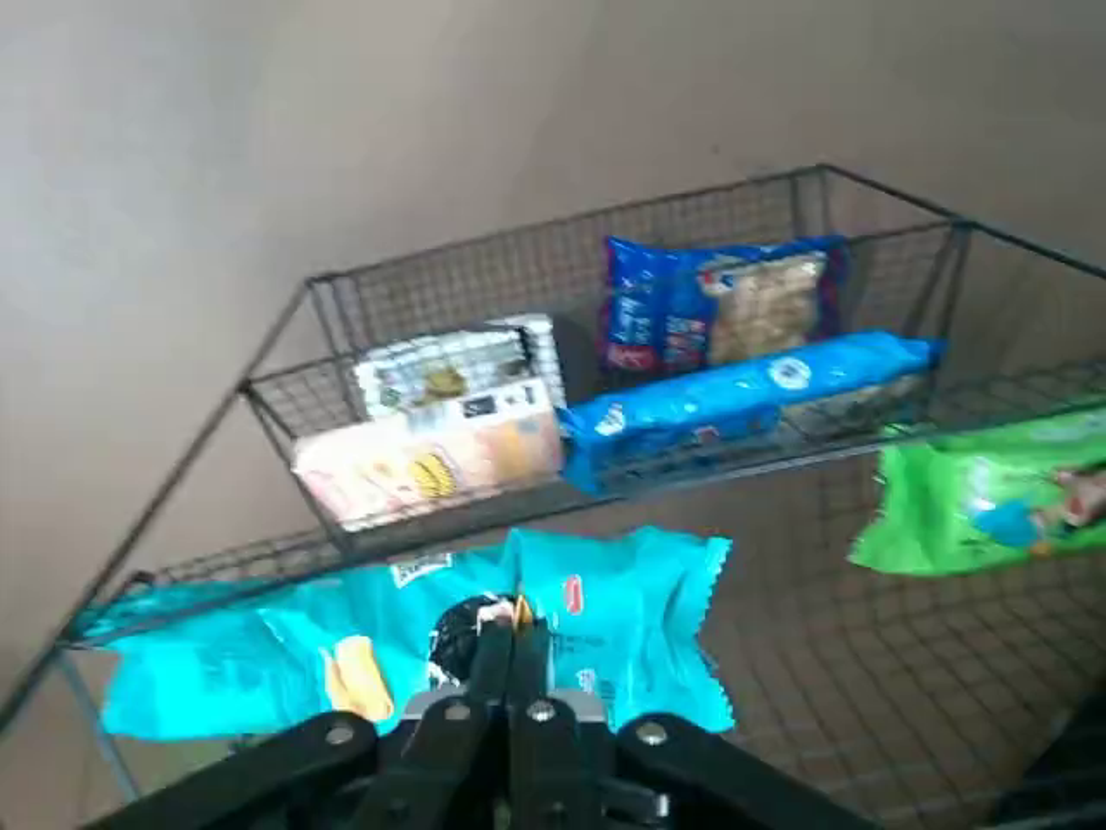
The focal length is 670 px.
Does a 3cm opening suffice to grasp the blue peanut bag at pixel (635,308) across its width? Nope
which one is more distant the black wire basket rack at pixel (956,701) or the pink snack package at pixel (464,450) black wire basket rack
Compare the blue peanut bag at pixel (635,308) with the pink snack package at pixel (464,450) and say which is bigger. pink snack package
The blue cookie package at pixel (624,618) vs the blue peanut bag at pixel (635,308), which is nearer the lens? blue cookie package
